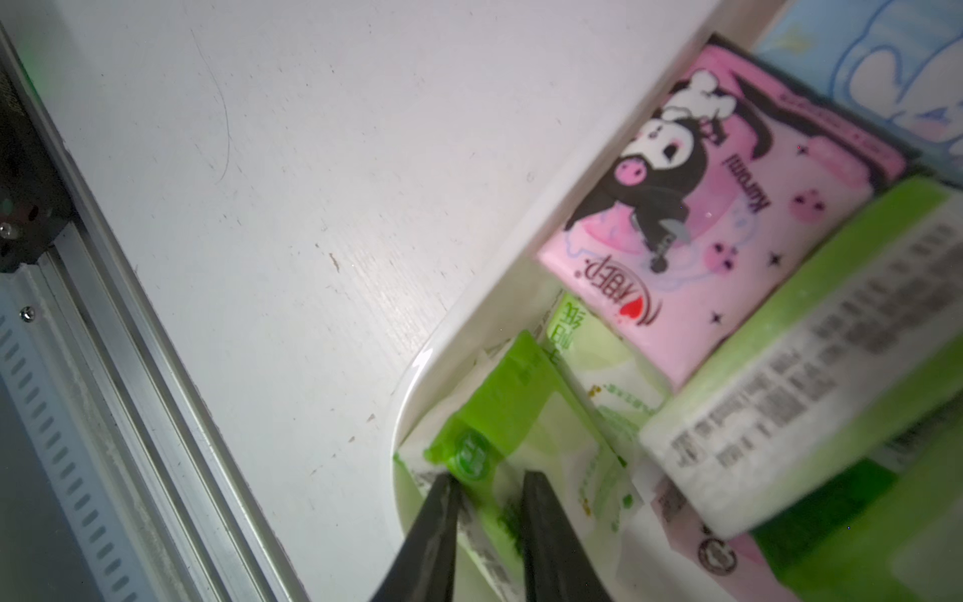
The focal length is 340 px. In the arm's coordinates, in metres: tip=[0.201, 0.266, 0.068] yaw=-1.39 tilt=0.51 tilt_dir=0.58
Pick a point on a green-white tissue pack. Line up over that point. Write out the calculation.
Green-white tissue pack: at (521, 417)
Where the gripper would land: (484, 491)
Gap right in the picture ≈ 0.009 m
Gap up in the picture ≈ 0.019 m
Picture right, in the arm's axes = (cos(yaw), sin(yaw)) = (cos(-1.39), sin(-1.39)) = (0.180, -0.984)
Picture up, in the arm's axes = (-sin(yaw), cos(yaw)) = (0.984, 0.180)
Move = gap right × picture right + gap up × picture up = 0.009 × (0.180, -0.984) + 0.019 × (0.984, 0.180) = (0.020, -0.005) m
Target = tip + move = (0.201, 0.266) + (0.020, -0.005) = (0.221, 0.261) m
Distance to move = √(0.020² + (-0.005)²) = 0.021 m
Lined up before moving (within 0.02 m)? 0.021 ≥ 0.02, so no
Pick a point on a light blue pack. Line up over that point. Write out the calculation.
Light blue pack: at (859, 67)
Where the gripper would land: (484, 491)
Gap right in the picture ≈ 0.088 m
Gap up in the picture ≈ 0.102 m
Picture right, in the arm's axes = (cos(yaw), sin(yaw)) = (cos(-1.39), sin(-1.39)) = (0.180, -0.984)
Picture up, in the arm's axes = (-sin(yaw), cos(yaw)) = (0.984, 0.180)
Move = gap right × picture right + gap up × picture up = 0.088 × (0.180, -0.984) + 0.102 × (0.984, 0.180) = (0.116, -0.068) m
Target = tip + move = (0.201, 0.266) + (0.116, -0.068) = (0.317, 0.198) m
Distance to move = √(0.116² + (-0.068)²) = 0.134 m
Lined up before moving (within 0.02 m)? 0.134 ≥ 0.02, so no
